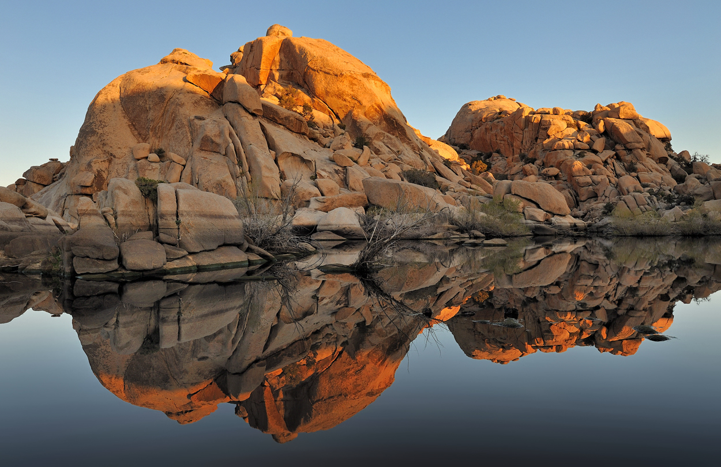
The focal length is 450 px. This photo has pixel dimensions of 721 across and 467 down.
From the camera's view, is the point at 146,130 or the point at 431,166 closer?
the point at 146,130

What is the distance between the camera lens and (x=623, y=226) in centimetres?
3778

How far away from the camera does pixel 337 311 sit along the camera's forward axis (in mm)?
8039

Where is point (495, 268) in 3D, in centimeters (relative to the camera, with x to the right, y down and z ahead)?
(446, 117, 1479)

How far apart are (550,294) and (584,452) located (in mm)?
7188

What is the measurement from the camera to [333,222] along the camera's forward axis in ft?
87.2

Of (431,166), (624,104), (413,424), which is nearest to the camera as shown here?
(413,424)

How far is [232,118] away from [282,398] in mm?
35375

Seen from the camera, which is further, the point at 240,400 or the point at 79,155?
the point at 79,155

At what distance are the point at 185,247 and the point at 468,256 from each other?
37.7 feet

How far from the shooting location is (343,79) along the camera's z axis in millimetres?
45969

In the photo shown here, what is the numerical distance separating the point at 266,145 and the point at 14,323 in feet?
95.7

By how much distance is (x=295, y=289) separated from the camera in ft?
35.0

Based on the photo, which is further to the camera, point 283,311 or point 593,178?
point 593,178

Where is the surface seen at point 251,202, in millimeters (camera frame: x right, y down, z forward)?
(-5326, -1532, 21859)

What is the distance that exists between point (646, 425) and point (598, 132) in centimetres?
6284

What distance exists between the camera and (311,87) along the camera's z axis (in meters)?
46.4

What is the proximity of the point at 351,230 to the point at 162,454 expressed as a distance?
23.6 meters

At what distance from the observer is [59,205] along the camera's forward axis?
110ft

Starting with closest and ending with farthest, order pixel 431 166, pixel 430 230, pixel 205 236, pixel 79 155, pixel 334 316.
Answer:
pixel 334 316 → pixel 205 236 → pixel 430 230 → pixel 79 155 → pixel 431 166

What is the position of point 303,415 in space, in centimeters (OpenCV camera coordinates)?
(-50, 161, 398)

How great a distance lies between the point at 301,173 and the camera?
3516 centimetres

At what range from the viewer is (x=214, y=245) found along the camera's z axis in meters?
15.3
